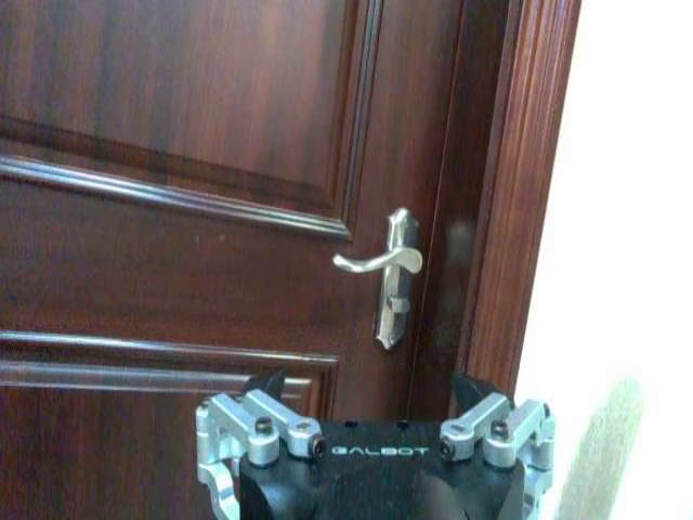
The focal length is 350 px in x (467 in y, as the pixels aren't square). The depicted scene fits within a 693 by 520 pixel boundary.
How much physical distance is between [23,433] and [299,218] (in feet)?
1.14

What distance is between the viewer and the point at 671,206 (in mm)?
496

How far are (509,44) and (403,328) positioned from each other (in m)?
0.29

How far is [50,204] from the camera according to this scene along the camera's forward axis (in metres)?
0.36

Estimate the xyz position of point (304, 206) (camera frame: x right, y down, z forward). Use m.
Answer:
(-0.062, -0.052, 0.444)

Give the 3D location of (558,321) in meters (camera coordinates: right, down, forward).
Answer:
(0.266, 0.059, 0.462)

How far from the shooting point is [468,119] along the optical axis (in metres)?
0.45

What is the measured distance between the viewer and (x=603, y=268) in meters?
0.47

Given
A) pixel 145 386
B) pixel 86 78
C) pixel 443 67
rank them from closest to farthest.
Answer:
1. pixel 86 78
2. pixel 145 386
3. pixel 443 67

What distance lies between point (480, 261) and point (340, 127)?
210mm

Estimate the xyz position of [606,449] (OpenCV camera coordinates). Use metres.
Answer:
(0.368, 0.206, 0.515)

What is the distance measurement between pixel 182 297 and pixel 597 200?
1.720 feet

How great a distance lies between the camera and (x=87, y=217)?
0.37m

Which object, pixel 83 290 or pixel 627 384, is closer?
pixel 83 290

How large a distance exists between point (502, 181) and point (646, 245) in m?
0.26

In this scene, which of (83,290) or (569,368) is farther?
(569,368)

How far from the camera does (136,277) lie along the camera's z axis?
1.290ft

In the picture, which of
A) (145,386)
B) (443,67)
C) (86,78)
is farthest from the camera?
(443,67)

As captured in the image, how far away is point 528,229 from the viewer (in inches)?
16.05

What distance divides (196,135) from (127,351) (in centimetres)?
20.0

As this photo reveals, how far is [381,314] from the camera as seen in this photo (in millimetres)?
489

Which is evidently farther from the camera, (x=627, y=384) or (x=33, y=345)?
(x=627, y=384)

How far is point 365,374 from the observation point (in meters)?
0.50
